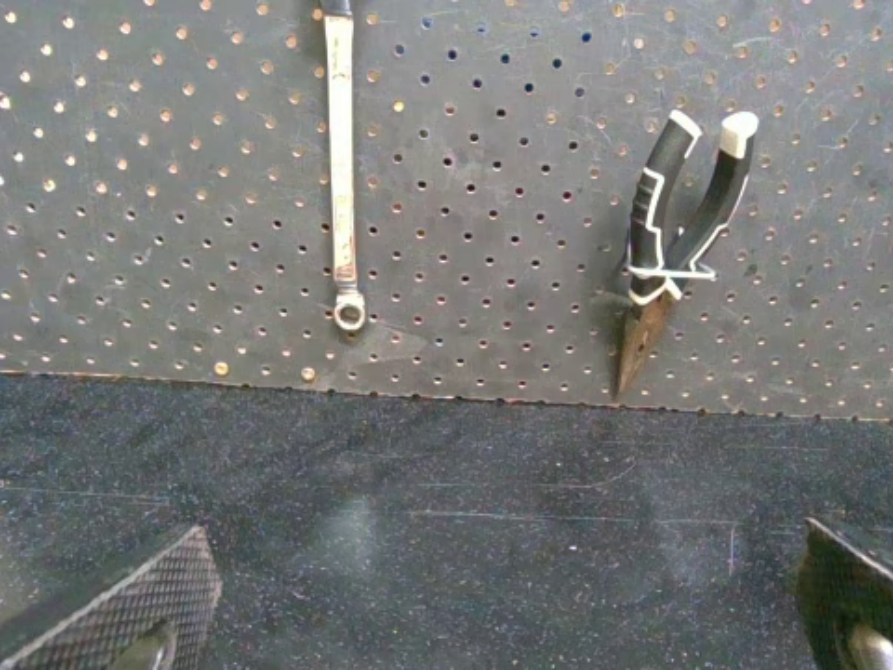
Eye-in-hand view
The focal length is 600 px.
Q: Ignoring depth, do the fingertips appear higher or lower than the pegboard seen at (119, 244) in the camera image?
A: lower
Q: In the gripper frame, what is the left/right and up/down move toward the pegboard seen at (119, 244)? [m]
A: 0.223 left; 0.030 down
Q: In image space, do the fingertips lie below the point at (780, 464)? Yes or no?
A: yes
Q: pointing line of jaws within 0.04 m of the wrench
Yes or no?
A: no
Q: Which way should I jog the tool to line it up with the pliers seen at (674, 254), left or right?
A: right
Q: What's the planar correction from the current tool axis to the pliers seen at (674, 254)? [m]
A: 0.082 right; 0.029 down
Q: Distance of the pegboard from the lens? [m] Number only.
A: 0.336
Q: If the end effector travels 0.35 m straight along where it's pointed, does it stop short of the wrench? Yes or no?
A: no
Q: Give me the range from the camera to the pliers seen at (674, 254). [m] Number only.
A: 0.318
